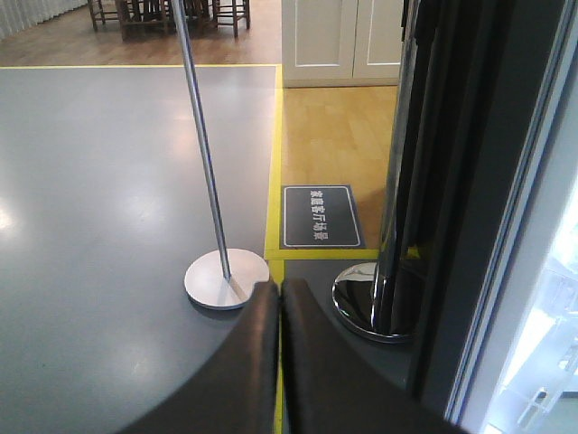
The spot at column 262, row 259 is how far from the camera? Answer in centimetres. about 149.2 centimetres
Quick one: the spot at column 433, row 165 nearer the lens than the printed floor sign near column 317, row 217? yep
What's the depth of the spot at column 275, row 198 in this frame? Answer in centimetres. about 190.3 centimetres
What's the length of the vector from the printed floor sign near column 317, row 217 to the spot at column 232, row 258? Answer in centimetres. about 43.2 centimetres
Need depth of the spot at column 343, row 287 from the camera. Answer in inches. about 53.7 inches
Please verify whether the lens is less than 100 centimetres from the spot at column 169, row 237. nope
